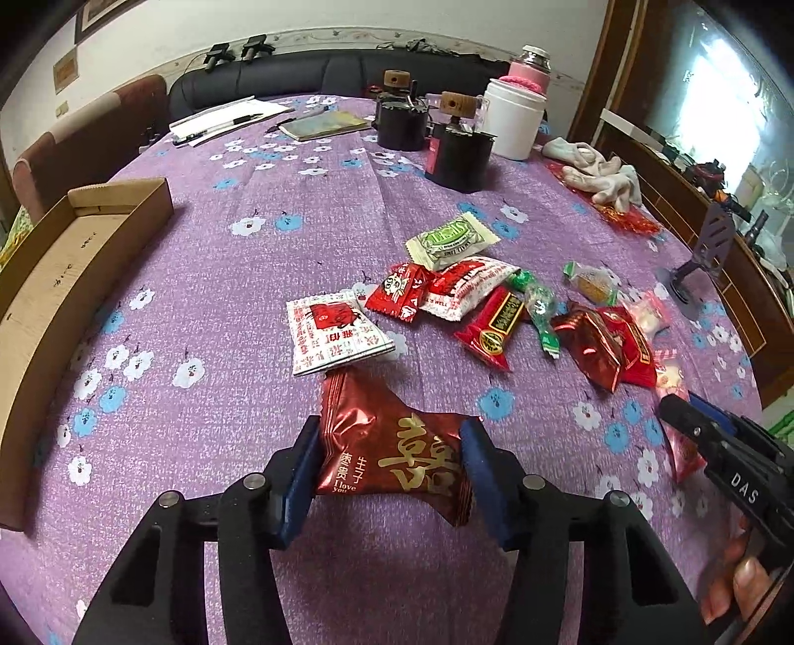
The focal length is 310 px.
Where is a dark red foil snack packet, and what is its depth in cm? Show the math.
Location: (398, 296)
Edges: (387, 314), (414, 263)
Size in the image = sqrt((414 - 387)^2 + (314 - 263)^2) = 58 px
Physical size: about 3.1 cm
Distance from the camera = focal length * physical size / size in the image = 310 * 3.1 / 58 = 16.6 cm
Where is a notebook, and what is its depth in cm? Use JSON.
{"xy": [335, 122], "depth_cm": 33.4}
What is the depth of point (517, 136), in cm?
30.8
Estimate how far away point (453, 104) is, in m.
0.203
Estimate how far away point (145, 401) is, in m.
0.117
